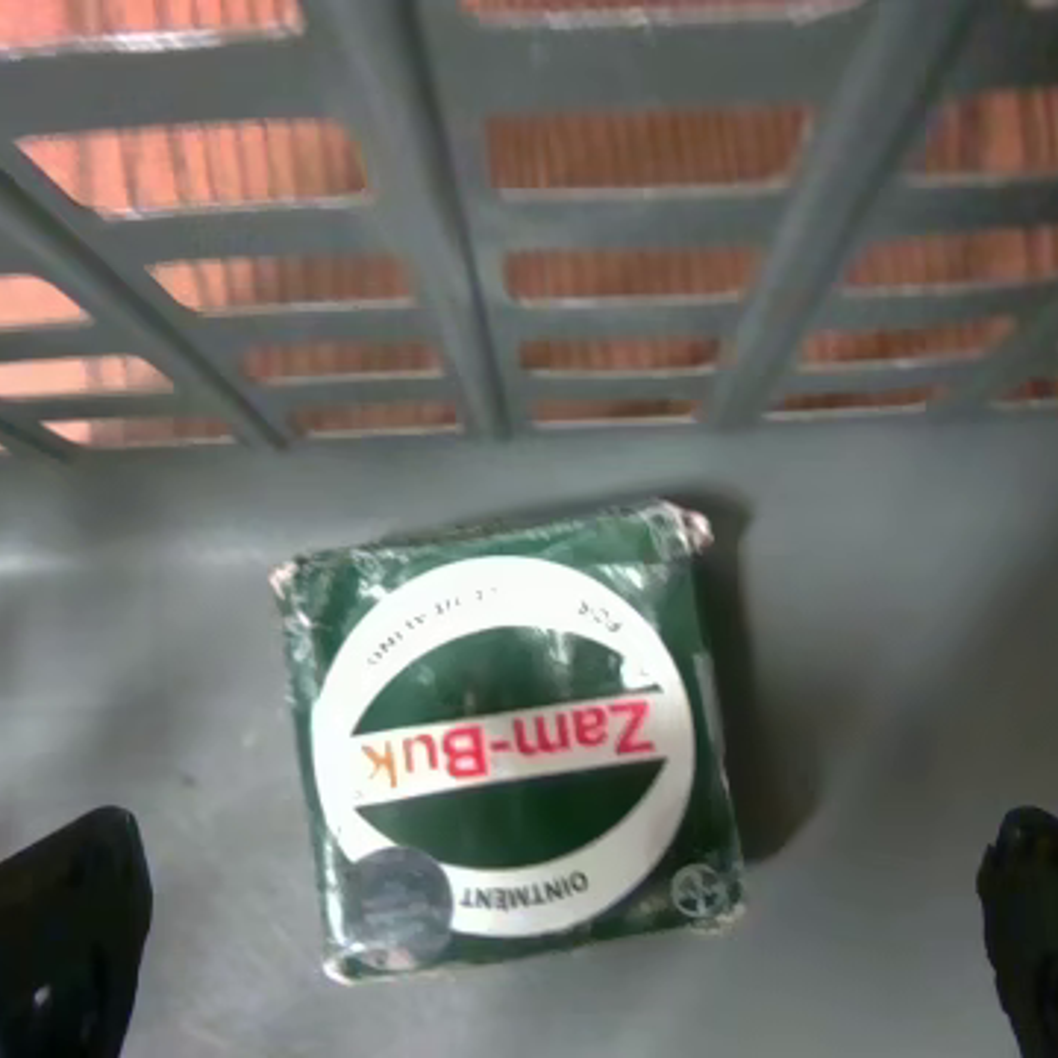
Question: Estimate the distance between the camera and the dark green Zam-Buk box. [m] A rough figure will do.
Answer: 0.14 metres

Question: I'm curious how wide the dark green Zam-Buk box is. [m] A rough figure will do.
Answer: 0.06 metres

